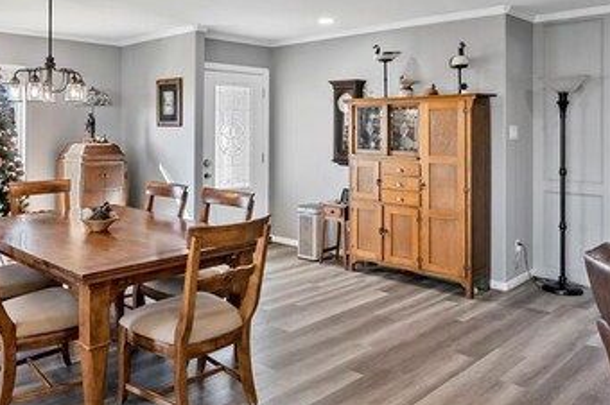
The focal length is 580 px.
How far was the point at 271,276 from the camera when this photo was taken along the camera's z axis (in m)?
5.51

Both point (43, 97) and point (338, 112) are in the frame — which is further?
point (338, 112)

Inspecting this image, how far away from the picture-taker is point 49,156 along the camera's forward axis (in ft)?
19.9

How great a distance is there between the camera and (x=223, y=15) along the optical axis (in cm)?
501

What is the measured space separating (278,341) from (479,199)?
7.33 feet

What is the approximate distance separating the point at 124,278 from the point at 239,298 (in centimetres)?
85

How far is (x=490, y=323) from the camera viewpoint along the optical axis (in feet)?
14.4

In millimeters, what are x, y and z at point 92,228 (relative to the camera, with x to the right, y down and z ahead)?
(-1291, 151, 3456)

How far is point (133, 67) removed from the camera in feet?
21.1

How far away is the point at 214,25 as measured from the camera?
5.53m

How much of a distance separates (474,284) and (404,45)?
231 centimetres

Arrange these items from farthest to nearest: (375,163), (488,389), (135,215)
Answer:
(375,163) > (135,215) > (488,389)

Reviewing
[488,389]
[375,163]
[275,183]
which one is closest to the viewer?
[488,389]

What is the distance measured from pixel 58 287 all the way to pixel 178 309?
3.29ft

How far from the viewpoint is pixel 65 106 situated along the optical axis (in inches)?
241

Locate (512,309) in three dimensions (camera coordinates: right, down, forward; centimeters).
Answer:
(160, 81, 473)

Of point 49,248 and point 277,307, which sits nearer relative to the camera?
point 49,248

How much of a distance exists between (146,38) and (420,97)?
3.12 metres

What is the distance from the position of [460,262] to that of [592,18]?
2.43 metres

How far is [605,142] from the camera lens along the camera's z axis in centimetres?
509

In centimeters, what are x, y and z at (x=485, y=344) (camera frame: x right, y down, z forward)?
(116, 91, 398)

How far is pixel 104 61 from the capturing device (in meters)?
6.44
